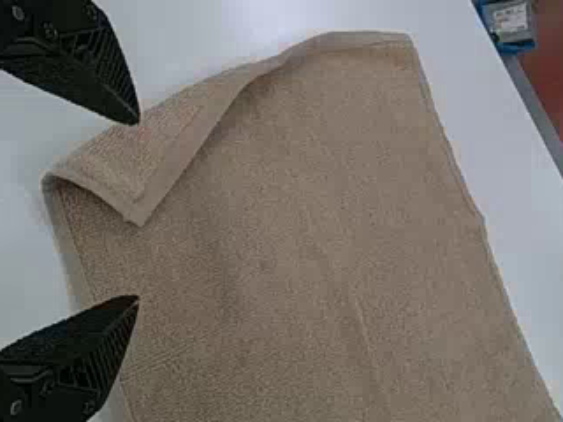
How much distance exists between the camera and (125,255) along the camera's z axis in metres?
0.232

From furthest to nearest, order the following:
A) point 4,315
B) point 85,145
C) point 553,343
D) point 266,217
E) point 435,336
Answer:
point 553,343 → point 435,336 → point 266,217 → point 85,145 → point 4,315

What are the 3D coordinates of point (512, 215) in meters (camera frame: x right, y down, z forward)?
(0.235, 0.004, 0.382)

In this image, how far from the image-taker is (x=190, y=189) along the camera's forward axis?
257 mm

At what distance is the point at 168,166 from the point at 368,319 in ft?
0.602

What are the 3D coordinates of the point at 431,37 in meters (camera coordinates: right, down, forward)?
(0.156, -0.180, 0.391)

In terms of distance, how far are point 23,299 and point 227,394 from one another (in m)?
0.130

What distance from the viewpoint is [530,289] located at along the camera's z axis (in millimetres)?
370

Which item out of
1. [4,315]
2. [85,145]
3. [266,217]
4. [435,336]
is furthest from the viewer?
[435,336]

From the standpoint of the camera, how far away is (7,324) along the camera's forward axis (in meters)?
0.204

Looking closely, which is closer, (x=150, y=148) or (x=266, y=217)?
(x=150, y=148)

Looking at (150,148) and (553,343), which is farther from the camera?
(553,343)

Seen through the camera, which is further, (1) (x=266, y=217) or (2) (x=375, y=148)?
(2) (x=375, y=148)

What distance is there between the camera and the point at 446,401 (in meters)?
0.300

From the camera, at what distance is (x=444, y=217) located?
342 millimetres

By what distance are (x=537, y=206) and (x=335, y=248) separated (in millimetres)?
259

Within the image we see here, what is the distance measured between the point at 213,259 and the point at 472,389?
0.800 feet

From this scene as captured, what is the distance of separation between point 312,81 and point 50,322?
0.830ft

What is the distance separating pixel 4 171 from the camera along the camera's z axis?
217 mm

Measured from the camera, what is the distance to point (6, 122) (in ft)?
0.730

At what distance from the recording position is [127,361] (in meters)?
0.221

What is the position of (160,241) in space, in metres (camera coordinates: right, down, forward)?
(-0.076, 0.019, 0.242)

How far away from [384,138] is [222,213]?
0.539 feet
